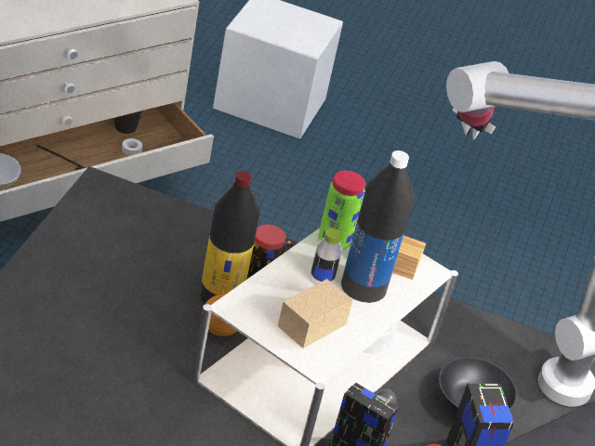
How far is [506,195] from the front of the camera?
13.951 ft

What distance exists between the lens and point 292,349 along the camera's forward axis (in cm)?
237.1

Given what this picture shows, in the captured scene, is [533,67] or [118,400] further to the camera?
[533,67]

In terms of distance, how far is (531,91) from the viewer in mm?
2432

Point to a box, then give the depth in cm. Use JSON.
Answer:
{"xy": [482, 417], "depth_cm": 237.5}

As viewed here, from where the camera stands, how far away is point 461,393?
262.8 centimetres

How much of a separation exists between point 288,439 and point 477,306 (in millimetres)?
1470

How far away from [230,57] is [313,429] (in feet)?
6.384

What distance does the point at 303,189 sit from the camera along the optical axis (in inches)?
161.29

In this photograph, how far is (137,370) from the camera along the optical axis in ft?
8.307

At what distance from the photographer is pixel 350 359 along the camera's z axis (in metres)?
2.379

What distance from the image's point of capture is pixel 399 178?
234.5 centimetres

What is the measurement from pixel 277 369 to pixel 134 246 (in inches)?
17.01

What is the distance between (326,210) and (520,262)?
157.9cm

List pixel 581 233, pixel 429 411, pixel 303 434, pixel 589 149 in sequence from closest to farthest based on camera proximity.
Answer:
pixel 303 434 < pixel 429 411 < pixel 581 233 < pixel 589 149

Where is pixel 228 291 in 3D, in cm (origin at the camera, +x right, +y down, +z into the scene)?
(-13.7, 13.5, 266.2)

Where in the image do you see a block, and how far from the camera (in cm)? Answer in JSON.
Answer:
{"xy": [408, 257], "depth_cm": 254.4}

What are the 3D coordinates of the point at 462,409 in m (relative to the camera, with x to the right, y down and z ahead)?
(0.300, 0.339, 2.454)
